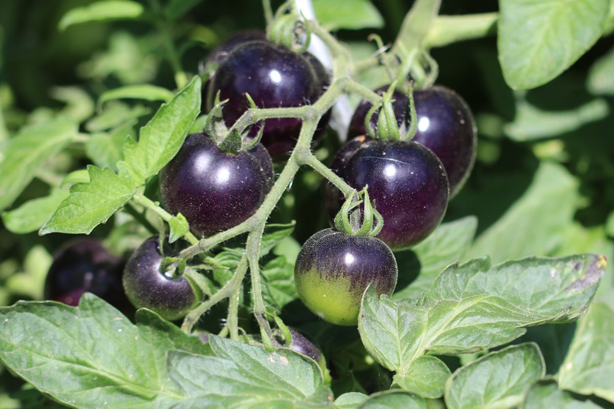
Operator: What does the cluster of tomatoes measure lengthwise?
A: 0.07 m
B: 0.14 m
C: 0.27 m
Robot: B: 0.14 m
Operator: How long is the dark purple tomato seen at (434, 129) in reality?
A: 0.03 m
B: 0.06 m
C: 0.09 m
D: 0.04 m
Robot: D: 0.04 m
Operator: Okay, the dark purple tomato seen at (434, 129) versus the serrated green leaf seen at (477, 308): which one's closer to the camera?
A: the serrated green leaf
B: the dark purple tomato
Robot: A: the serrated green leaf
